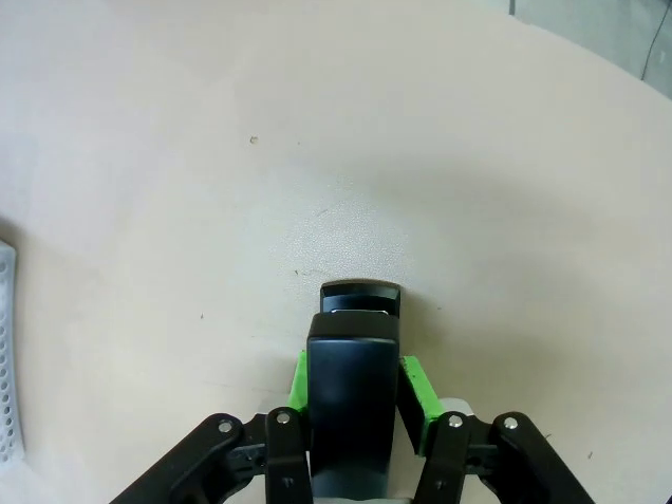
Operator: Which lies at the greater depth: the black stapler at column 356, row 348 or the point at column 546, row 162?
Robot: The point at column 546, row 162.
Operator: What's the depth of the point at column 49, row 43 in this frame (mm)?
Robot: 218 mm.
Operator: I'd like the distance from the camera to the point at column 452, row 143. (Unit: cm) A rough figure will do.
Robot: 15 cm.
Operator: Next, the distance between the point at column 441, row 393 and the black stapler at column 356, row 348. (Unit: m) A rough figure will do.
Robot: 0.07 m.
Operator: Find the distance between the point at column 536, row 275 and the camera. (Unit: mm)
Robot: 143 mm.
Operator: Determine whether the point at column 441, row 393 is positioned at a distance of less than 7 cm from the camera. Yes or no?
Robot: No.
